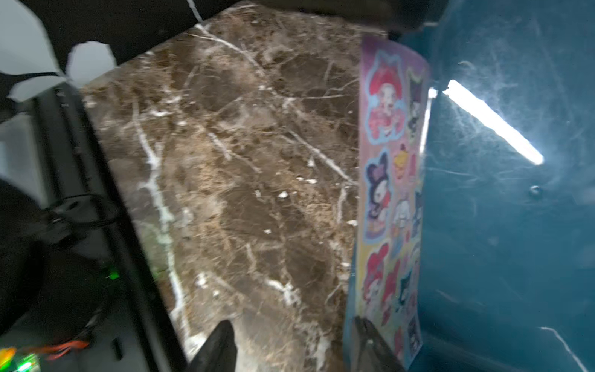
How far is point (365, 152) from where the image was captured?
0.092 meters

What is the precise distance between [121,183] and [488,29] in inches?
12.69

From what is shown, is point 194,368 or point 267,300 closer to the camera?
point 194,368

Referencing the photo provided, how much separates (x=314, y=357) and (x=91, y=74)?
0.441m

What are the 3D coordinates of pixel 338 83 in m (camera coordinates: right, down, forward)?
(0.049, -0.115, 0.304)

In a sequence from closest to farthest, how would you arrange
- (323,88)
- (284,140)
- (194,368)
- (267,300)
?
(194,368)
(267,300)
(284,140)
(323,88)

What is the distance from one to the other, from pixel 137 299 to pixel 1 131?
1.021ft

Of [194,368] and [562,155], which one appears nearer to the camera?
[194,368]

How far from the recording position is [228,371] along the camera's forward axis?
83 mm

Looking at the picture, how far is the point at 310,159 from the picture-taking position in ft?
0.841

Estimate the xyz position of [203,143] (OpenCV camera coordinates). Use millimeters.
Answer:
(-105, -44, 278)

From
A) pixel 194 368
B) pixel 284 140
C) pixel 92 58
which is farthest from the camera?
pixel 92 58

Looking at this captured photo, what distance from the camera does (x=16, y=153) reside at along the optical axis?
29.4 cm

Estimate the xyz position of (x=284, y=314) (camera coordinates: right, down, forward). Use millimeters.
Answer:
(-10, 91, 194)

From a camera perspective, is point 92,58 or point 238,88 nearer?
point 238,88

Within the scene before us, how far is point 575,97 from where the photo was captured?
0.123m

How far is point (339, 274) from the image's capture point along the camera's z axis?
0.670 ft

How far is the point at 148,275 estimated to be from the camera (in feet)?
0.712

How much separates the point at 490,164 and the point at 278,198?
0.522ft

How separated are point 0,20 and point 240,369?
17.38 inches

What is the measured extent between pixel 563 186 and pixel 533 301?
0.061 metres

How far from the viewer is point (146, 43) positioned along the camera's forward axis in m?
0.385

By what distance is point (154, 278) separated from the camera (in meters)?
0.215
